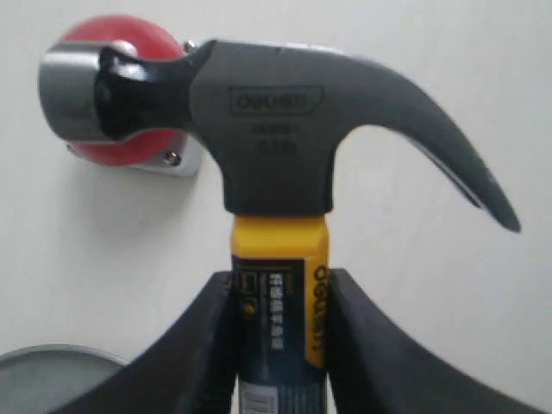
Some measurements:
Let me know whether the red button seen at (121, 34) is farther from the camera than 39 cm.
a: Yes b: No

b

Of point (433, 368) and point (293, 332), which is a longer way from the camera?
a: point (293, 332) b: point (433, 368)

a

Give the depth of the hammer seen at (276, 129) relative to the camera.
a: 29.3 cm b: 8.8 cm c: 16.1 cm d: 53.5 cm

b

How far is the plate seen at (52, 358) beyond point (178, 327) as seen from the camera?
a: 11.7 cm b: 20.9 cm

b

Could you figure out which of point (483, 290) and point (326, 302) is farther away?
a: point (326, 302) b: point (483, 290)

b

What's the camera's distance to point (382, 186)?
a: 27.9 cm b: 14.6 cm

a

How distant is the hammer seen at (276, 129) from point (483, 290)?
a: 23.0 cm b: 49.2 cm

a

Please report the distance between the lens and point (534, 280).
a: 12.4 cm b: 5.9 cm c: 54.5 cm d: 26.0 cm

d

